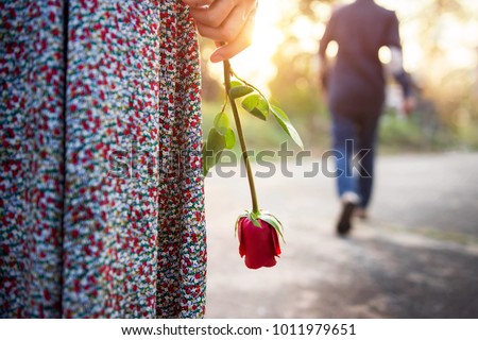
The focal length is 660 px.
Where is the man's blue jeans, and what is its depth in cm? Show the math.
Pixel: (355, 153)
Edge pixels: (353, 115), (361, 206)
Size in the image = √((361 − 353)² + (206 − 115)²) = 91 px
Real size ≈ 67.5 cm
Depth = focal length × real size / size in the image = 660 × 67.5 / 91 = 489.6 cm
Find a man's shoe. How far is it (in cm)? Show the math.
Pixel: (345, 218)
Edge pixels: (341, 235), (350, 202)
Size in the image = √((350 − 341)² + (235 − 202)²) = 34 px
Real size ≈ 23.1 cm
Depth = focal length × real size / size in the image = 660 × 23.1 / 34 = 448.4 cm
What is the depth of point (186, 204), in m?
1.87
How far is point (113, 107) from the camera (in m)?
1.71
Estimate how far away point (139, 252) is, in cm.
174.2
